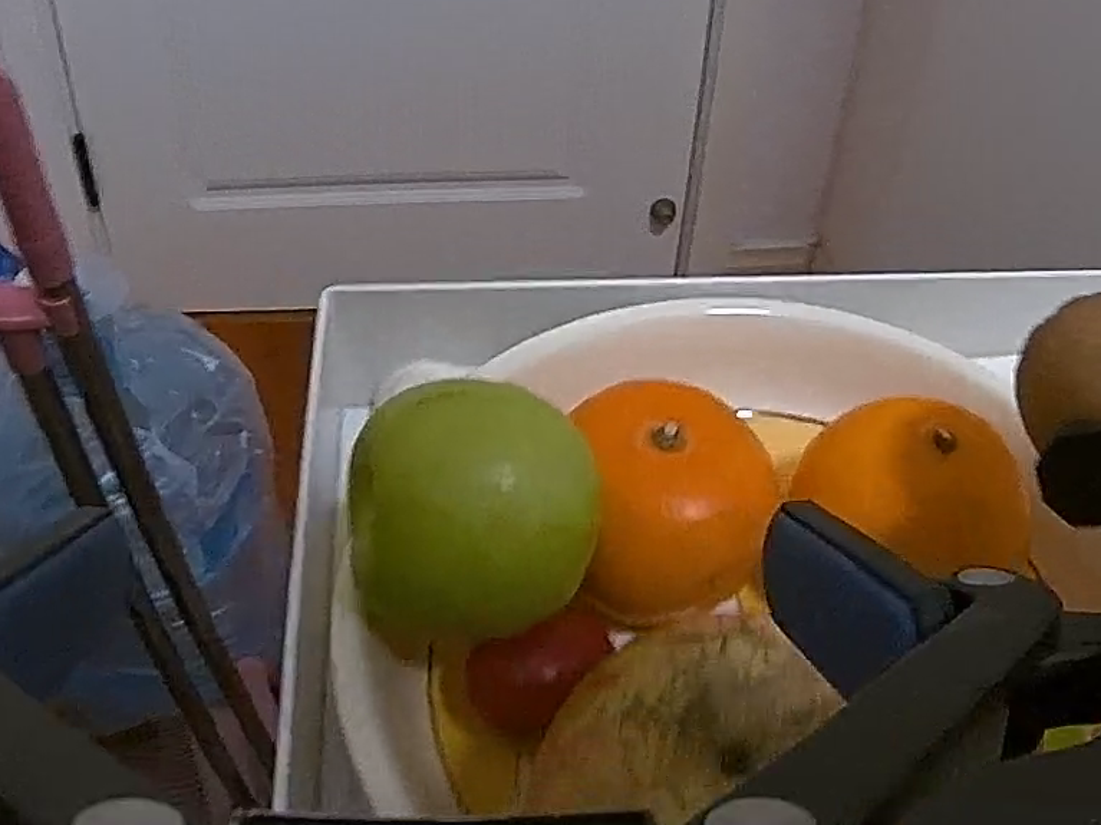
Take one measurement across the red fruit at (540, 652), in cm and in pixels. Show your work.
Actual span ≈ 3.1 cm
Edge pixels: (484, 720), (577, 608)
Span in the image = √((577 - 484)² + (720 - 608)²) = 146 px
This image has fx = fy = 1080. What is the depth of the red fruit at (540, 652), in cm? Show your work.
Depth = focal length × actual span / span in the image = 1080 × 3.1 / 146 = 22.9 cm
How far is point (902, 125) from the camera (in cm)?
111.8
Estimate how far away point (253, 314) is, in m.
1.461
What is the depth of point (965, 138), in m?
0.973
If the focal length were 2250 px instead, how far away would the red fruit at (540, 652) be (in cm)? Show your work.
Depth = focal length × actual span / span in the image = 2250 × 3.1 / 146 = 47.8 cm
